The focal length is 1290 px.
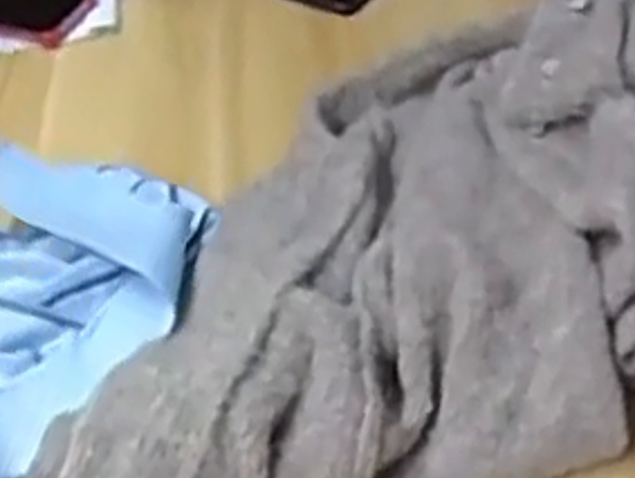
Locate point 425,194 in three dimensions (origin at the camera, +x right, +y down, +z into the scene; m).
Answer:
(0.070, -0.029, 0.833)

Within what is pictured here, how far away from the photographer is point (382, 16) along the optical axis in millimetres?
1092

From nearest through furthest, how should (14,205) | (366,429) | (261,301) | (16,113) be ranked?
1. (366,429)
2. (261,301)
3. (14,205)
4. (16,113)

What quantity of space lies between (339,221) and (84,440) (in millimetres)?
227

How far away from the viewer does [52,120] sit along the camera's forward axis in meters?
1.038

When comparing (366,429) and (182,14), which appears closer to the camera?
(366,429)

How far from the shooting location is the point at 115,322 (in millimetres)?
788

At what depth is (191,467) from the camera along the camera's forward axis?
2.217ft

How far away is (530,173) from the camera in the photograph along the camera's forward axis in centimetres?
86.4

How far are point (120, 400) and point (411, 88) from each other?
0.401 metres

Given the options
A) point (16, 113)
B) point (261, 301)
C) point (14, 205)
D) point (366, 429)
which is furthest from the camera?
point (16, 113)

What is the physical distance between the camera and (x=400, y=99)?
986mm

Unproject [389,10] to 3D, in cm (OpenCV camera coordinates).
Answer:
(6.1, -19.5, 109.7)

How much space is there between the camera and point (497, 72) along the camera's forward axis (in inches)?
35.22

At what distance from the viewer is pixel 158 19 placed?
1.097 metres

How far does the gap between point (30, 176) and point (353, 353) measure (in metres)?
0.299

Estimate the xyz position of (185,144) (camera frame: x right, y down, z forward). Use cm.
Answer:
(-10.3, -7.4, 103.0)

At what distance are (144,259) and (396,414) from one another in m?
0.180

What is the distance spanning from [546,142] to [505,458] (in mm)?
252

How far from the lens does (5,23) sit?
1.141 m

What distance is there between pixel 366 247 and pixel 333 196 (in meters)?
0.081

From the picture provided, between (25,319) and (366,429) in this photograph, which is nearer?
(366,429)

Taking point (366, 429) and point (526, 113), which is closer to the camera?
point (366, 429)
